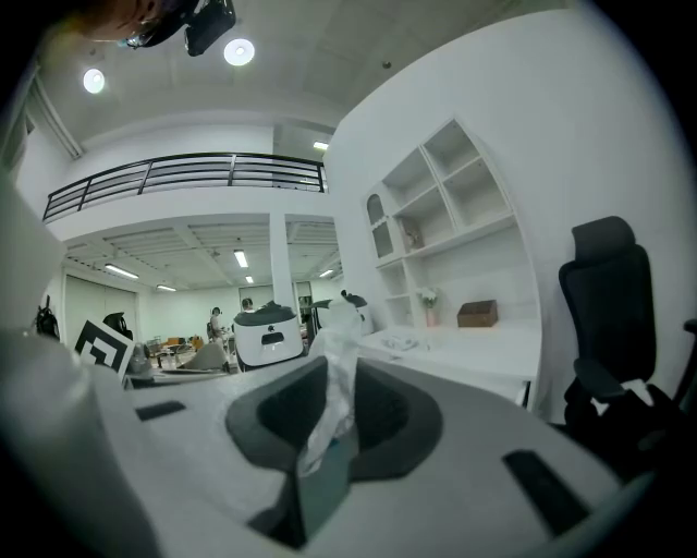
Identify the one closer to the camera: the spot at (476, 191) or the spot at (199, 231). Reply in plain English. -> Checking the spot at (476, 191) against the spot at (199, 231), the one with less depth is the spot at (476, 191).
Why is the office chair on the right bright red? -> It is not red; it is black.
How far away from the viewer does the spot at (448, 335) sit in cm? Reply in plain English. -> As far as I can tell, the spot at (448, 335) is 77.7 cm from the camera.
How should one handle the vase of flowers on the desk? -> Grip the vase gently around its body and keep it upright so that the flowers are not disturbed.
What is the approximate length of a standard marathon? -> Approximately 42.2 kilometres.
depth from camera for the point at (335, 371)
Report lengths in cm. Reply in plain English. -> The picture puts the point at (335, 371) at a depth of 10.0 cm.
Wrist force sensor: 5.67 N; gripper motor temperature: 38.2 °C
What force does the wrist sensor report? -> 5.67 N
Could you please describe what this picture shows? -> It is a wide-angle view of a bright, white-walled indoor workspace with an upper railing, a white desk with shelves, an office chair, and white-and-black equipment.
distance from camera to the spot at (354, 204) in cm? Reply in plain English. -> The distance between the camera and the spot at (354, 204) comes out to 188.6 cm.
